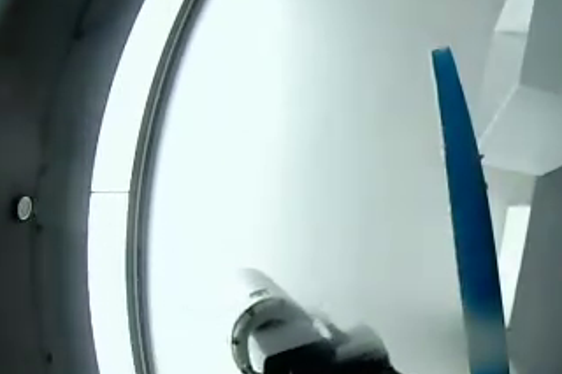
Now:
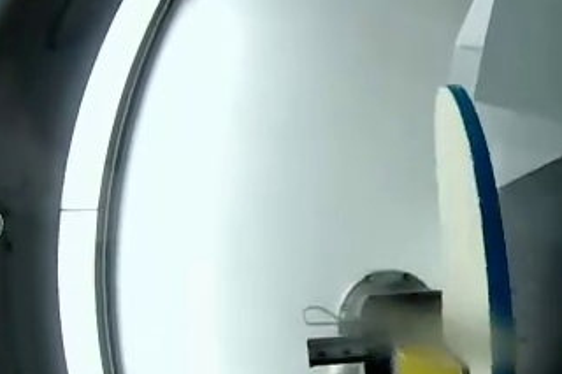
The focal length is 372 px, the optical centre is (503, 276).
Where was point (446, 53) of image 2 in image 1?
[485, 41]
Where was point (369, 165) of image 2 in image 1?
[407, 155]
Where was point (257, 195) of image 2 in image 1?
[292, 183]
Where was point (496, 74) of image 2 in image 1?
[542, 60]
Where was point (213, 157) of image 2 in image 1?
[247, 145]
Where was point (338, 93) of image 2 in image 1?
[374, 83]
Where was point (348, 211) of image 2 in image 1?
[385, 200]
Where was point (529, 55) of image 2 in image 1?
out of view
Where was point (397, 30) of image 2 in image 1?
[434, 20]
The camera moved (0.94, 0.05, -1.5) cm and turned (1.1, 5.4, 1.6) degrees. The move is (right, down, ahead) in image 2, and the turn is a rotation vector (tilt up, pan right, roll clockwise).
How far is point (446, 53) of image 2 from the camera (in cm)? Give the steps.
Match in image 1: (485, 41)
Lens distortion: too large to triangulate
Depth ≈ 145.4 cm
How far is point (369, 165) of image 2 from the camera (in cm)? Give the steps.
Match in image 1: (407, 155)
Lens distortion: too large to triangulate
Depth ≈ 143.6 cm
